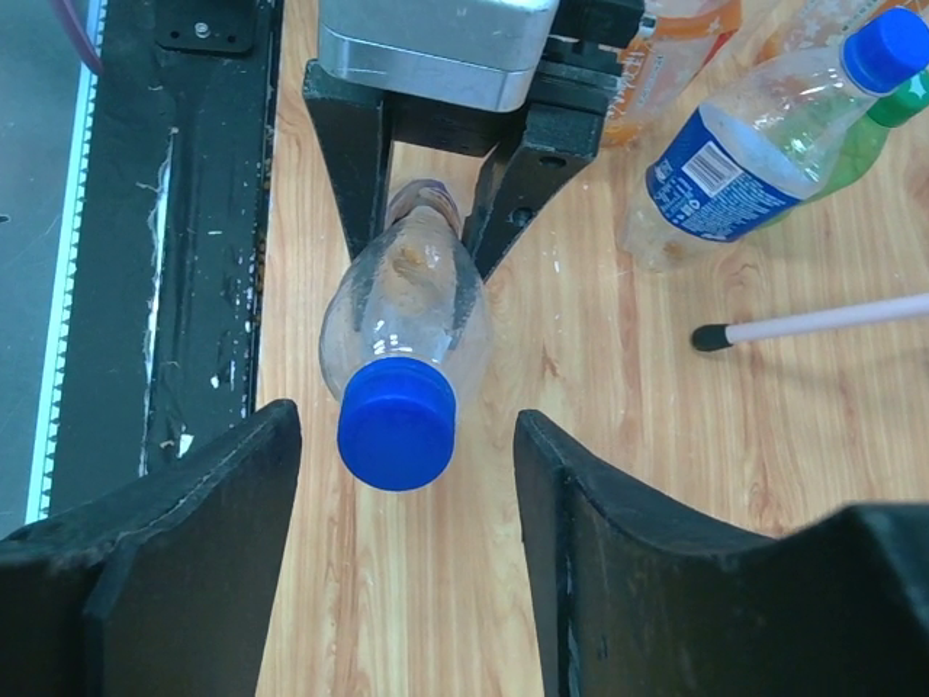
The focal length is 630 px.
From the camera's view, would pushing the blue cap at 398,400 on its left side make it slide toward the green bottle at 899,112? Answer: yes
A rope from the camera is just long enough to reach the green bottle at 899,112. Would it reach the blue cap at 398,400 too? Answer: yes
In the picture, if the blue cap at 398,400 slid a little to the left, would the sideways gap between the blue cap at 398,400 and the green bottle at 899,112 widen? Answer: yes
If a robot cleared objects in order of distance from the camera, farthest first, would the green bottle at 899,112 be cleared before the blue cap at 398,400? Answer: yes
